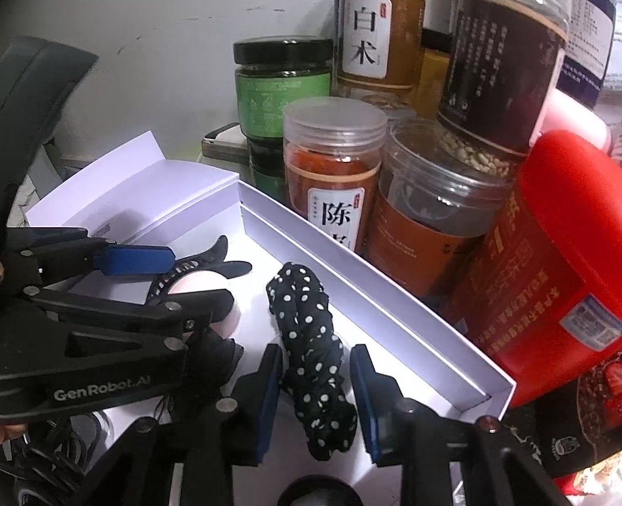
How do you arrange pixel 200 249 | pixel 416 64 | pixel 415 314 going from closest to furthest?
pixel 415 314, pixel 416 64, pixel 200 249

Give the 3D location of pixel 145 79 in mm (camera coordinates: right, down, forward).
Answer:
(-287, -312, 358)

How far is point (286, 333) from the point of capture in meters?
0.118

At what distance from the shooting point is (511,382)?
9.7 cm

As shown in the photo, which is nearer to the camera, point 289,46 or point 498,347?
point 498,347

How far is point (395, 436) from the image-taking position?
66 mm

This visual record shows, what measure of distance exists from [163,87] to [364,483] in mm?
548

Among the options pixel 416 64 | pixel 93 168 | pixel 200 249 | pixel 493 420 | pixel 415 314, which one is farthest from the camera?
pixel 93 168

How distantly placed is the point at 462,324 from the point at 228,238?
0.183m

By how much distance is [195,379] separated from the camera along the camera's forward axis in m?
0.124

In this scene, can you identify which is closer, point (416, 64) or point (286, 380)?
point (286, 380)

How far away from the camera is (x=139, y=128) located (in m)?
0.446

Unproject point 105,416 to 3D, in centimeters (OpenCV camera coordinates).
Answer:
(-14.2, 10.7, 12.8)

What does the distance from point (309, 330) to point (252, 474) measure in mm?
94

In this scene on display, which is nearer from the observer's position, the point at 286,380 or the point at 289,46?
the point at 286,380

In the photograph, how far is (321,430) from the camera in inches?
3.59

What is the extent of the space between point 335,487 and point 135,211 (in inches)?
8.92

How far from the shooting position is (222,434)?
0.062m

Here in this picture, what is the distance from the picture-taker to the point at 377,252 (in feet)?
0.601

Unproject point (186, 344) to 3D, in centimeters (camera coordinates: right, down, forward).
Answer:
(-6.6, 4.7, 13.2)

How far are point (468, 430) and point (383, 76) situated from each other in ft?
0.643

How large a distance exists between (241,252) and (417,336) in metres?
0.149

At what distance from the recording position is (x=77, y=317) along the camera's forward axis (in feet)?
0.236
